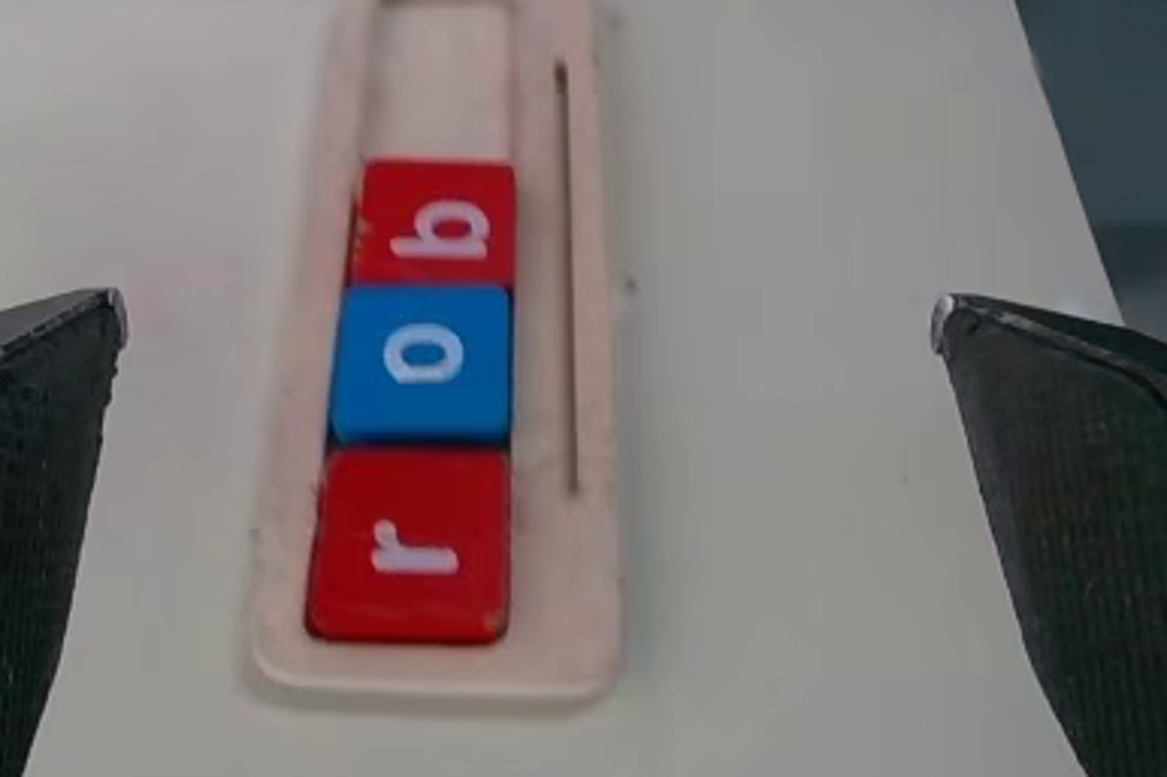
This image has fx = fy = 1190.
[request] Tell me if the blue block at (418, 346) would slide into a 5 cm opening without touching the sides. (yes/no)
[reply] yes
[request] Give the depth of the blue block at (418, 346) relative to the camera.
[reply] About 8.3 in.
